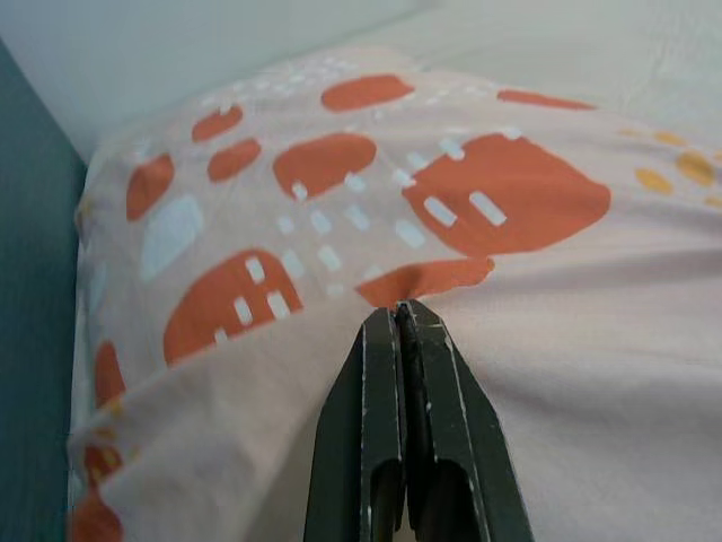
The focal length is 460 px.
Which one is more distant from the lens: point (70, 283) or point (482, 491)? Tell me briefly.
I'd go with point (70, 283).

I'd like the distance from the camera to point (524, 308). Answer in inches. Tell me briefly.
4.9 inches.

Let me check the distance from point (402, 230) to point (166, 313). Answer in inches. Tell me briefly.
Looks like 4.3 inches.

What's the z-distance of point (631, 392) from the camera? Answer in inches. Tell me briefly.
4.0 inches, roughly.

What's the 3D distance point (482, 491) to point (631, 392)? Answer in inches. Tell me briefly.
It's about 2.3 inches.

Along the viewing direction, how far away is point (508, 193)? Answer in inches. Tell me briefly.
Looks like 6.8 inches.

